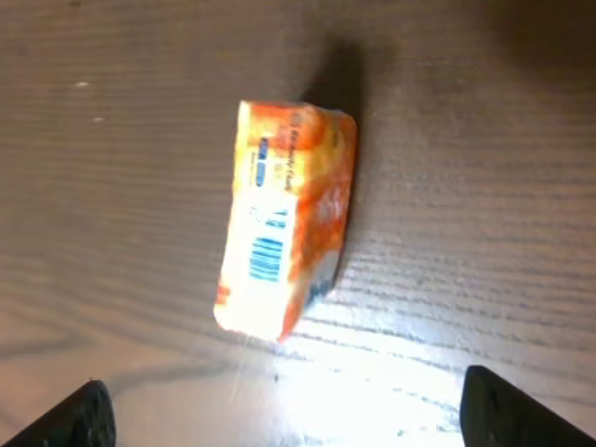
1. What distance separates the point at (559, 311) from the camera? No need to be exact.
Somewhere near 18 cm.
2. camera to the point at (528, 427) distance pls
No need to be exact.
7 cm from the camera.
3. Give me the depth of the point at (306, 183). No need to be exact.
Close to 15 cm.
